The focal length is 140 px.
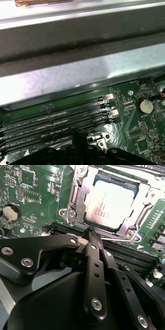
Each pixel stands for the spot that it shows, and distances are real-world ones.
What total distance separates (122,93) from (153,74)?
0.059 m

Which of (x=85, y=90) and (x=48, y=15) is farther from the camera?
(x=48, y=15)

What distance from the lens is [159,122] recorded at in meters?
0.206

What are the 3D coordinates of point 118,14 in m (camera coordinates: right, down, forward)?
(0.010, -0.019, 0.040)

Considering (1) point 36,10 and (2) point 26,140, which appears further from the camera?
(1) point 36,10

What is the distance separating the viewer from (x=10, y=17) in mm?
212

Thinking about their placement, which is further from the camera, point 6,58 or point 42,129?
point 42,129

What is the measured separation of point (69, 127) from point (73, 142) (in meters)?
0.058

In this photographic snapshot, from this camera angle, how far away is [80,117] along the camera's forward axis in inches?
7.09

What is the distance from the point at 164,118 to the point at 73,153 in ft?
0.559

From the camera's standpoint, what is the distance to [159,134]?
20.2 centimetres

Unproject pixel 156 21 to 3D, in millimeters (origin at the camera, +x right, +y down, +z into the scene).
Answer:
(22, -18, 43)

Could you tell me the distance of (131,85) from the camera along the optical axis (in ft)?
0.683

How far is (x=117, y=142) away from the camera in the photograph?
0.610ft

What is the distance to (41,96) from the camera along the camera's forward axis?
3.4 cm

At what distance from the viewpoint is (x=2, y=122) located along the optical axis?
15.9cm

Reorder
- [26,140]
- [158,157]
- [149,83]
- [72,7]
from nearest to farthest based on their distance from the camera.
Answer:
[26,140], [158,157], [149,83], [72,7]

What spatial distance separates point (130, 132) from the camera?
0.193 m

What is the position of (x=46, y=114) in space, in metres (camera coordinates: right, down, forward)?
(-0.047, 0.040, 0.172)

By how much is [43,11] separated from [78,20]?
225 mm

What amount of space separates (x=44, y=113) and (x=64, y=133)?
0.036m

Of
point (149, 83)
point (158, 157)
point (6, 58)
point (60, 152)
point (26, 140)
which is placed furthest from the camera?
point (149, 83)

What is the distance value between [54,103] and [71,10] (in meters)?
0.166
